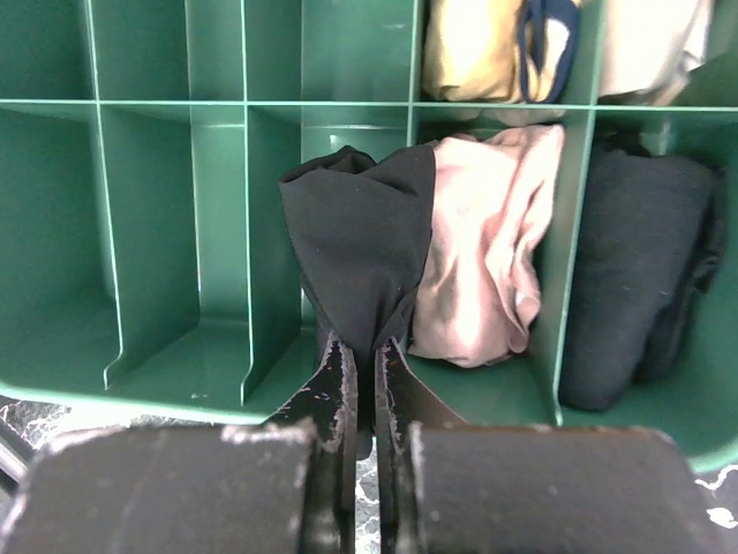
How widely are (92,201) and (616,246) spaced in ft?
0.827

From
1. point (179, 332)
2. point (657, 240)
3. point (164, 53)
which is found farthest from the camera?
point (179, 332)

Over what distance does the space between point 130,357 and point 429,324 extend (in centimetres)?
13.1

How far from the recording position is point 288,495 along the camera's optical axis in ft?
0.111

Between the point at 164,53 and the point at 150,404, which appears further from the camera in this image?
the point at 164,53

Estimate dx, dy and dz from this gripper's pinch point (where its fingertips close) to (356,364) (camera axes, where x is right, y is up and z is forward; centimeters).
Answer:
(-0.2, -0.1, -3.7)

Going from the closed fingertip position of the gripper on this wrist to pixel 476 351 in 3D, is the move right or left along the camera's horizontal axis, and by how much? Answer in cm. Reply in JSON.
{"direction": "right", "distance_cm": 4.6}

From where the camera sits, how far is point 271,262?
19.5cm

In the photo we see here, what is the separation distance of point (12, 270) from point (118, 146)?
78 millimetres

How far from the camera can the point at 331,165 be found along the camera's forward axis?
0.423ft

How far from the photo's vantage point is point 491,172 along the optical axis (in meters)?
0.176

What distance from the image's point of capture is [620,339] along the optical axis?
157mm

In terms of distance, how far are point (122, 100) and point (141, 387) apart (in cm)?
11.4

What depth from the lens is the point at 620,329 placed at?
0.156 meters

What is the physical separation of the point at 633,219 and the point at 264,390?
15.3 centimetres

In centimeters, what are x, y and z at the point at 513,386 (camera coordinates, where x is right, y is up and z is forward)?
(6.0, -4.4, 19.2)

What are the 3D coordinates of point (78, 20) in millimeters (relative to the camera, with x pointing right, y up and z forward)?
(-148, 131, 224)

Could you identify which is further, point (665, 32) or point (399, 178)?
point (665, 32)

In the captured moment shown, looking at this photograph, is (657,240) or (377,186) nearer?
(377,186)

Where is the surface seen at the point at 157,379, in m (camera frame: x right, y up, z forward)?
(-0.093, -0.042, 0.193)

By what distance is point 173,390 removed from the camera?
7.28 inches

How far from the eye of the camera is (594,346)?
16.2 cm

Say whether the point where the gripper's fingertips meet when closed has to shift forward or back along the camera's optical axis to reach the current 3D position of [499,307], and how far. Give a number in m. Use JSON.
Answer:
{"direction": "forward", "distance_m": 0.040}

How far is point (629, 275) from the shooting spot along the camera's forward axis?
0.499 feet

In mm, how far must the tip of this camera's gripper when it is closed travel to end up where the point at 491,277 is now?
66

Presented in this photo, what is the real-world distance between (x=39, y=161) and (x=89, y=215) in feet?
0.125

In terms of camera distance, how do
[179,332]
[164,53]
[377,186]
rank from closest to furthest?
[377,186] < [164,53] < [179,332]
